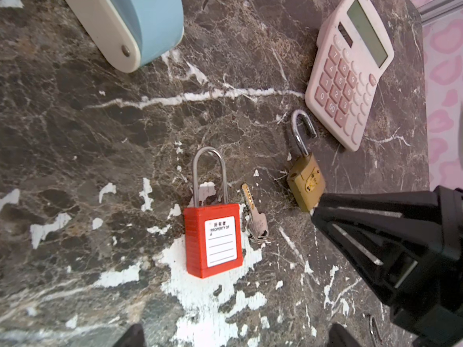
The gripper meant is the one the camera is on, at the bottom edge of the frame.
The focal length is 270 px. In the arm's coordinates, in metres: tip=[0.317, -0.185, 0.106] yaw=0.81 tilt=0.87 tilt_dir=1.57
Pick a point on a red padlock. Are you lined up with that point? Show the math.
Red padlock: at (214, 230)
Spot straight below the gripper: (128, 285)
Offset right in the picture ≈ 0.050 m
Offset up in the picture ≈ 0.031 m
Picture right, in the arm's axes = (cos(yaw), sin(yaw)) = (cos(0.81), sin(0.81)) = (0.689, 0.724)
Picture up, in the arm's axes = (-sin(yaw), cos(yaw)) = (-0.724, 0.689)
Move = offset right · picture right + offset up · picture up = 0.050 · (0.689, 0.724) + 0.031 · (-0.724, 0.689) = (0.012, 0.058) m
New position = tip + move = (0.317, -0.185) + (0.012, 0.058) = (0.329, -0.127) m
Distance to move = √(0.012² + 0.058²) = 0.059 m
Lined up (within 0.02 m)? 0.059 ≥ 0.02, so no
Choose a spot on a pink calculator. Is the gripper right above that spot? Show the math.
Pink calculator: at (356, 54)
Spot straight below the gripper: (128, 285)
Offset right in the picture ≈ 0.259 m
Offset up in the picture ≈ 0.226 m
Picture right, in the arm's axes = (cos(yaw), sin(yaw)) = (cos(0.81), sin(0.81)) = (0.689, 0.724)
Picture up, in the arm's axes = (-sin(yaw), cos(yaw)) = (-0.724, 0.689)
Move = offset right · picture right + offset up · picture up = 0.259 · (0.689, 0.724) + 0.226 · (-0.724, 0.689) = (0.015, 0.343) m
New position = tip + move = (0.317, -0.185) + (0.015, 0.343) = (0.332, 0.158) m
Distance to move = √(0.015² + 0.343²) = 0.343 m
Lined up (within 0.02 m)? 0.343 ≥ 0.02, so no
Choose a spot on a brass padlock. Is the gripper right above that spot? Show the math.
Brass padlock: at (306, 181)
Spot straight below the gripper: (128, 285)
Offset right in the picture ≈ 0.165 m
Offset up in the picture ≈ 0.072 m
Picture right, in the arm's axes = (cos(yaw), sin(yaw)) = (cos(0.81), sin(0.81)) = (0.689, 0.724)
Picture up, in the arm's axes = (-sin(yaw), cos(yaw)) = (-0.724, 0.689)
Move = offset right · picture right + offset up · picture up = 0.165 · (0.689, 0.724) + 0.072 · (-0.724, 0.689) = (0.062, 0.169) m
New position = tip + move = (0.317, -0.185) + (0.062, 0.169) = (0.379, -0.016) m
Distance to move = √(0.062² + 0.169²) = 0.180 m
Lined up (within 0.02 m)? 0.180 ≥ 0.02, so no
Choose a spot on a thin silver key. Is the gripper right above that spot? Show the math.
Thin silver key: at (258, 224)
Spot straight below the gripper: (128, 285)
Offset right in the picture ≈ 0.113 m
Offset up in the picture ≈ 0.033 m
Picture right, in the arm's axes = (cos(yaw), sin(yaw)) = (cos(0.81), sin(0.81)) = (0.689, 0.724)
Picture up, in the arm's axes = (-sin(yaw), cos(yaw)) = (-0.724, 0.689)
Move = offset right · picture right + offset up · picture up = 0.113 · (0.689, 0.724) + 0.033 · (-0.724, 0.689) = (0.054, 0.105) m
New position = tip + move = (0.317, -0.185) + (0.054, 0.105) = (0.371, -0.080) m
Distance to move = √(0.054² + 0.105²) = 0.118 m
Lined up (within 0.02 m)? 0.118 ≥ 0.02, so no
